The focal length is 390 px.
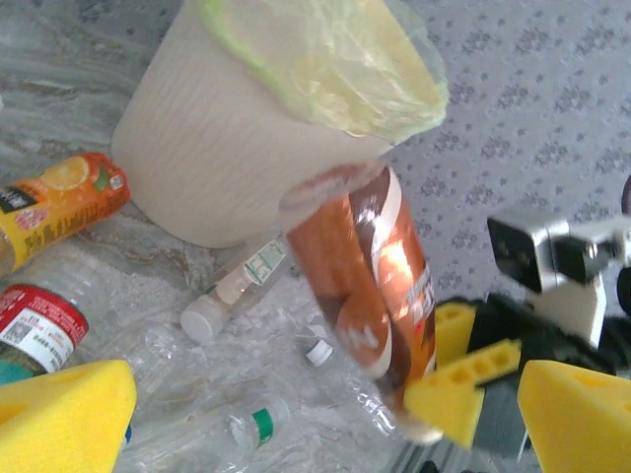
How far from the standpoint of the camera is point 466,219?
72.1 cm

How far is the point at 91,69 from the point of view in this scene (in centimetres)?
47.9

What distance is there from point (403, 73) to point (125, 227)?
0.365 m

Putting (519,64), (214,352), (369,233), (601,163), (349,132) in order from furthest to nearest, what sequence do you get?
(519,64)
(601,163)
(214,352)
(349,132)
(369,233)

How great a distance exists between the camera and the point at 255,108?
31.6cm

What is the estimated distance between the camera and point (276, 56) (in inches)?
10.81

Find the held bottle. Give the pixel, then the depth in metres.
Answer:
[371, 286], 0.168 metres

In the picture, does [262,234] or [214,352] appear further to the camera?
[262,234]

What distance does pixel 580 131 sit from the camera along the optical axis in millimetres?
609

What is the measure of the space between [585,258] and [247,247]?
0.343 metres

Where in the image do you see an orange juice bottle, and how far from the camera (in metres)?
[59,197], 0.312 metres

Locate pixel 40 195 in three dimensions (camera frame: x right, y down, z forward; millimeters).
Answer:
(-220, -33, 302)

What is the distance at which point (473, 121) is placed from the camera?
27.15 inches

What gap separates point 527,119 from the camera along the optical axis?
64.5 cm

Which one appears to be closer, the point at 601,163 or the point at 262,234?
the point at 262,234

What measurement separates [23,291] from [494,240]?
315 millimetres

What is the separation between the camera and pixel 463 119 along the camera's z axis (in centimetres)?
69.8

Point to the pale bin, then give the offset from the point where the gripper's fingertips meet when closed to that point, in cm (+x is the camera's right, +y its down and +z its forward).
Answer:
[216, 148], offset (-9.6, -11.6, 26.0)

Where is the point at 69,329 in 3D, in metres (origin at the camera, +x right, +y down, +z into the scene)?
(-0.178, 0.066, 0.272)

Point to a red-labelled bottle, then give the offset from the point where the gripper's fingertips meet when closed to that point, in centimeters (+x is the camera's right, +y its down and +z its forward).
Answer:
(34, 329), offset (-19.0, 2.6, 15.9)

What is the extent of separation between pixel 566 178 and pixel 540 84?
16.1 cm
